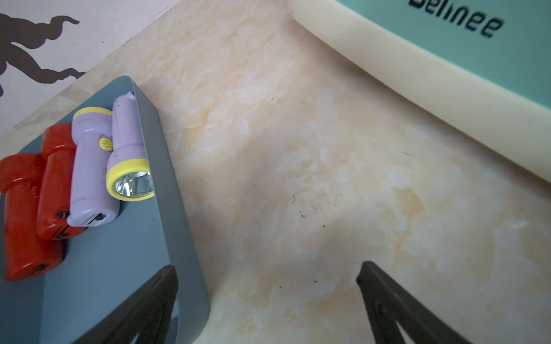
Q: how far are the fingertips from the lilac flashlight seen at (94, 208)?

around 18.4 centimeters

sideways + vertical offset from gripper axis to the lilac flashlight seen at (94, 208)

left 16.4 centimeters; down 2.5 centimeters

